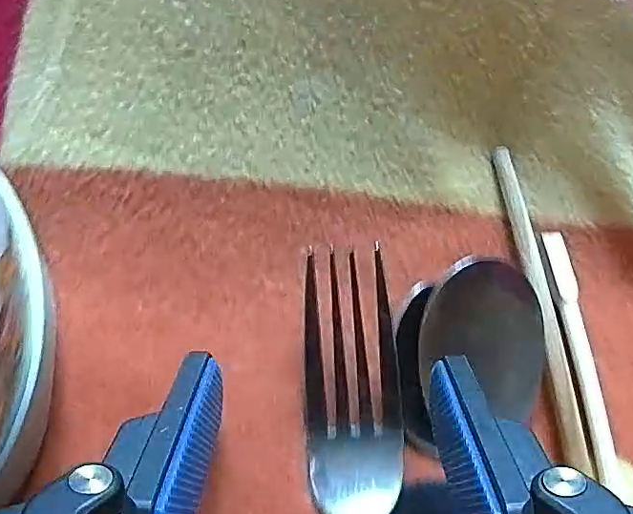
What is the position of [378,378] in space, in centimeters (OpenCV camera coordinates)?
(1.5, 3.0, 14.1)

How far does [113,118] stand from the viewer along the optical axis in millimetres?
145

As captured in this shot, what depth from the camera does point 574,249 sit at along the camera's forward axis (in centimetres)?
17.3

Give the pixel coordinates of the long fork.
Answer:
(350, 448)

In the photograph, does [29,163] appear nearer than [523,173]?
Yes

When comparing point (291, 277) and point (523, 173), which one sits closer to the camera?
point (291, 277)

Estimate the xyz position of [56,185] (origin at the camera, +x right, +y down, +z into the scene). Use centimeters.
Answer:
(-6.7, -1.8, 14.2)

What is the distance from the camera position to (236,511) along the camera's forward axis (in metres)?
0.124

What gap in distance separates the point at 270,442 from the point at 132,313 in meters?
0.045

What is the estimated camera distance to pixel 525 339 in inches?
5.74

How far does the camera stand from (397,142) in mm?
164

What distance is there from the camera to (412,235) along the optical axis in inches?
6.38

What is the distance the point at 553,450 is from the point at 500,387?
0.028 m

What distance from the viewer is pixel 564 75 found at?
6.69 inches

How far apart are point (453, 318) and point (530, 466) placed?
0.058m

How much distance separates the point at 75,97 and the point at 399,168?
0.091 meters

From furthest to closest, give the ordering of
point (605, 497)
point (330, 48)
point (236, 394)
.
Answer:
point (330, 48) > point (236, 394) > point (605, 497)

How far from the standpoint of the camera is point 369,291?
0.499ft
